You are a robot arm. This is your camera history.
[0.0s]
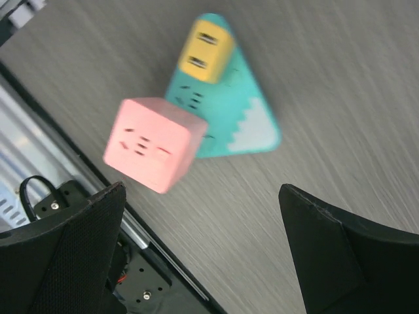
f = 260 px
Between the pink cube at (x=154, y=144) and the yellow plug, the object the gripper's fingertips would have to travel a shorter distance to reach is the pink cube.
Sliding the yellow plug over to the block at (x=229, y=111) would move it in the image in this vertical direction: down.
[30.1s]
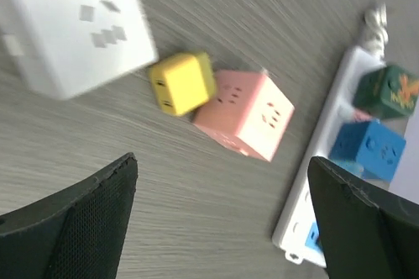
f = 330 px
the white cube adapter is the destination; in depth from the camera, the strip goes closer
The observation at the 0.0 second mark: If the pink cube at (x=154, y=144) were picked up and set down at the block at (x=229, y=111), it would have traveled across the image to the right.
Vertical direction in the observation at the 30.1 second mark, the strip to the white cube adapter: up.
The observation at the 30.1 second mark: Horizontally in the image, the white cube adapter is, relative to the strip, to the left.
